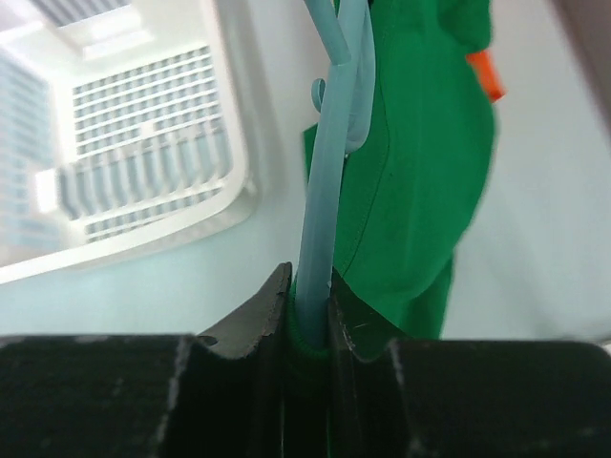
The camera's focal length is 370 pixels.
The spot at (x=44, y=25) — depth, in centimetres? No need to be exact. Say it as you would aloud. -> Forty-seven centimetres.
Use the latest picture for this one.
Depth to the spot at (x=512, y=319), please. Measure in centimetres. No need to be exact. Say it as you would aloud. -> Forty-three centimetres.
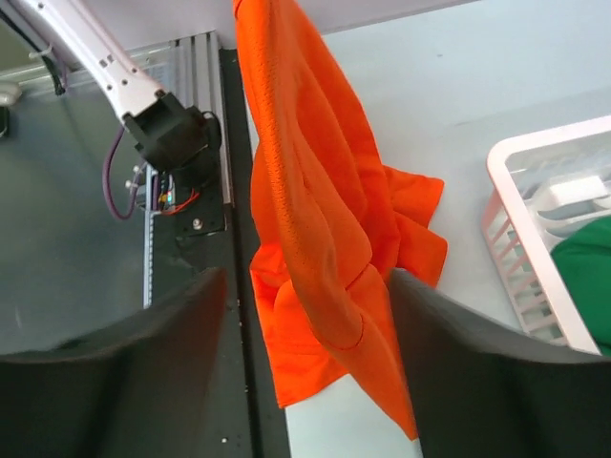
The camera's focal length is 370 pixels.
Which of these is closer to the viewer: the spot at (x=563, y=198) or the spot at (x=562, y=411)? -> The spot at (x=562, y=411).
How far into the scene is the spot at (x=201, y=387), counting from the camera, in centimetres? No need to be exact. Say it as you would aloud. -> Eleven centimetres.
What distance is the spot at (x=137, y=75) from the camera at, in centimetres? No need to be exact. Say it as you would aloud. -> Forty-three centimetres.
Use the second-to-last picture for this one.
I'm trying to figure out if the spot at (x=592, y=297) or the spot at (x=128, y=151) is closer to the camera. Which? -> The spot at (x=592, y=297).
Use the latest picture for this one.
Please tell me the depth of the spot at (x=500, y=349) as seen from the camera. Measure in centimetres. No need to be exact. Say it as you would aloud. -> Seven centimetres.
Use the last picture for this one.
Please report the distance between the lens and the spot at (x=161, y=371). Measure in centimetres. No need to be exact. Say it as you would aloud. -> Eight centimetres.
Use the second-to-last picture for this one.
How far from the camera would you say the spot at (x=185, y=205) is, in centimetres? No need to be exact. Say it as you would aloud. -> Forty-nine centimetres.
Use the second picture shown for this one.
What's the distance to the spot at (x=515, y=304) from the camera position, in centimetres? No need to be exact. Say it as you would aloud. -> Forty-two centimetres.
